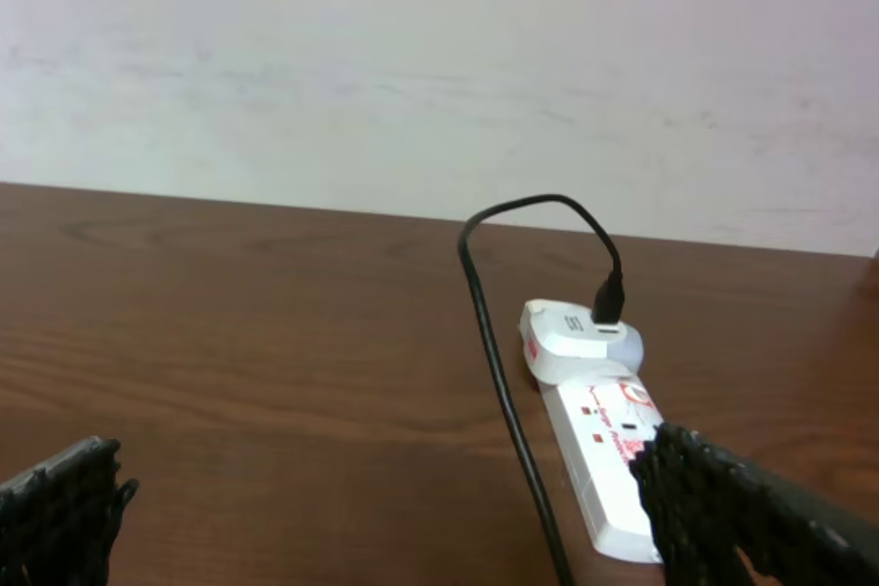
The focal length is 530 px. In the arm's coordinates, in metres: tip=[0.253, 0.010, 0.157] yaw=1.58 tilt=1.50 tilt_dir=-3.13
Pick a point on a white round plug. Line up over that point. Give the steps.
White round plug: pixel (579, 335)
Going straight down, the gripper lands: below the image
Offset right in the image ≈ 0.137 m
Offset up in the image ≈ 0.214 m
Image right, in the arm's axes = (cos(yaw), sin(yaw)) = (cos(1.58), sin(1.58)) = (-0.009, 1.000)
Image up, in the arm's axes = (-sin(yaw), cos(yaw)) = (-1.000, -0.009)
Move = offset right · image right + offset up · image up = 0.137 · (-0.009, 1.000) + 0.214 · (-1.000, -0.009) = (-0.215, 0.135) m
New position = tip + move = (0.253, 0.010) + (-0.215, 0.135) = (0.038, 0.145) m
Distance to move = √((-0.215)² + 0.135²) = 0.254 m
Lined up before the move (within 0.02 m)? 0.254 ≥ 0.02, so no
